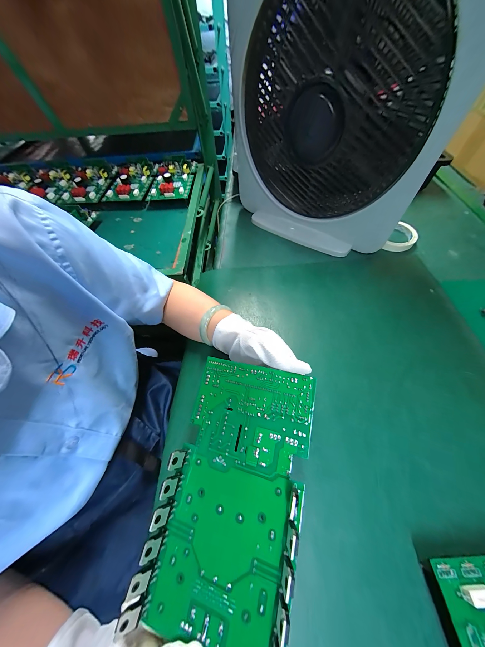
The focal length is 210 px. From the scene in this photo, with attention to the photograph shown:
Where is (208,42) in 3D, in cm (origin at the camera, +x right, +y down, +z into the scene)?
(-14.6, -120.0, 88.1)

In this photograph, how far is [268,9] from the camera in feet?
0.938

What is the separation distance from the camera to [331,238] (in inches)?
18.46

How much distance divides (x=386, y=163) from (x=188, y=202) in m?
0.475

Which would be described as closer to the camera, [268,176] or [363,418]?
[363,418]

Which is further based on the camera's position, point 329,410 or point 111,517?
point 111,517

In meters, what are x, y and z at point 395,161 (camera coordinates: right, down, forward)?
(0.238, -0.252, 0.321)

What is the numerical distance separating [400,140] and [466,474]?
460mm

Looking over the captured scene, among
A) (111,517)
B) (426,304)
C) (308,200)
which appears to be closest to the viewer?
(111,517)

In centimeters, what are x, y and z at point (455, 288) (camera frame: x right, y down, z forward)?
(42.0, -6.9, 40.8)

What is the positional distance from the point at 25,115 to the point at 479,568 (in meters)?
1.196

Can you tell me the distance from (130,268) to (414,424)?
0.459 metres

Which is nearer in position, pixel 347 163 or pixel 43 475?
pixel 43 475

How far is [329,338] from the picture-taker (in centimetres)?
36.5

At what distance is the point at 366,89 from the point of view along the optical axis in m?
0.278

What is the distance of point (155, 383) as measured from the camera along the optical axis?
0.400 meters

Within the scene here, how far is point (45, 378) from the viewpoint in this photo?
0.685ft

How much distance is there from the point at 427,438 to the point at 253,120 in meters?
0.598

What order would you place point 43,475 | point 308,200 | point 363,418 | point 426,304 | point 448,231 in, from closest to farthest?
point 43,475 → point 363,418 → point 426,304 → point 308,200 → point 448,231

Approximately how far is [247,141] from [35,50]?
54.9 cm

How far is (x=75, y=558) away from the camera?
0.300 meters

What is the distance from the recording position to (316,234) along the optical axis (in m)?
0.482

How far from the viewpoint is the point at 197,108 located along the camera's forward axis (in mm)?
580
